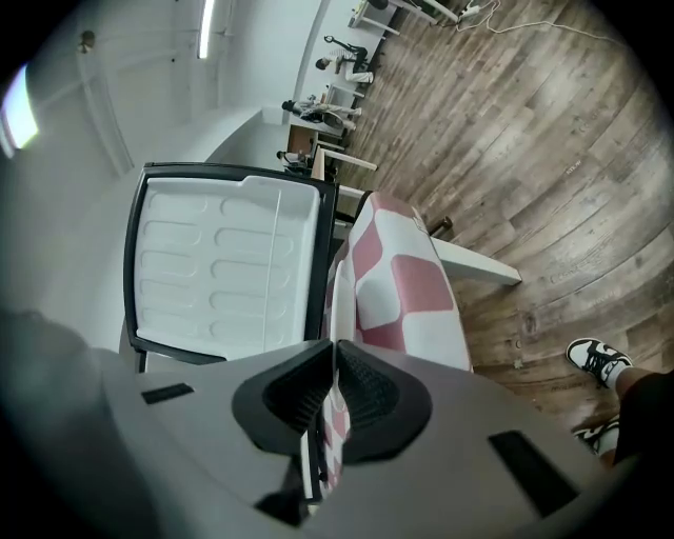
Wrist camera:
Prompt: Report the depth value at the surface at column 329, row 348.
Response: 0.098 m

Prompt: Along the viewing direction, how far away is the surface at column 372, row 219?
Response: 0.220 m

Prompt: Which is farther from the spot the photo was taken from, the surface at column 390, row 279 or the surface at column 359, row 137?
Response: The surface at column 359, row 137

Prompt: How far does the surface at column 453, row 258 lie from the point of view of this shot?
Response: 0.259 m

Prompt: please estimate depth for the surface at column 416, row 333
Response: 0.128 m

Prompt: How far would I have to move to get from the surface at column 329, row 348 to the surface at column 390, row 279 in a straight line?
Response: 0.101 m

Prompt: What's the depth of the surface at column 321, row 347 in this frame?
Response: 0.095 m

